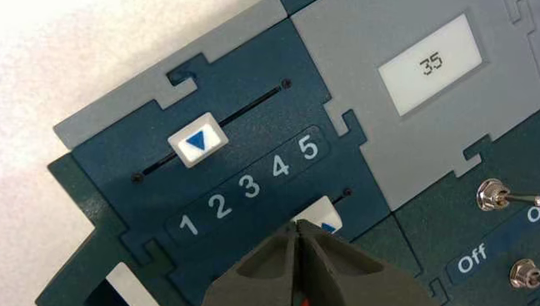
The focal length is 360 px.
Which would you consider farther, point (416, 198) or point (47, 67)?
point (47, 67)

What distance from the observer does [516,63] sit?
17.6cm

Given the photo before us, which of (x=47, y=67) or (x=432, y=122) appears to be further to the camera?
(x=47, y=67)

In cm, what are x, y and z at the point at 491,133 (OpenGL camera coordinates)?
(11.0, 0.9, -17.8)

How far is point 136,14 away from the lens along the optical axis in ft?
0.705

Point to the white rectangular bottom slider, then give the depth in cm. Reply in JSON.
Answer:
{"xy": [322, 212], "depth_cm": 16.1}

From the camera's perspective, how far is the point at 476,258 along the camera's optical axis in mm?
186

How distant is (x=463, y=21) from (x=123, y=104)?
154mm

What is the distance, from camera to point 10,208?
21.4 cm

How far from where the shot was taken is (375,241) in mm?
172

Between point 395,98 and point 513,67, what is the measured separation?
0.065m

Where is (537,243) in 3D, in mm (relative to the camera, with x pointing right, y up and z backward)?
(148, -50, -194)

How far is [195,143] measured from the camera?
0.427 ft

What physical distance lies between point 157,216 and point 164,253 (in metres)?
0.016

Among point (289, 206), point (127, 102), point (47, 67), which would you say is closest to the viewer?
point (127, 102)

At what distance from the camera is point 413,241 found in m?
0.177

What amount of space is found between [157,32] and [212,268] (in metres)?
0.144

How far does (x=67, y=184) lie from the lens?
0.137 meters
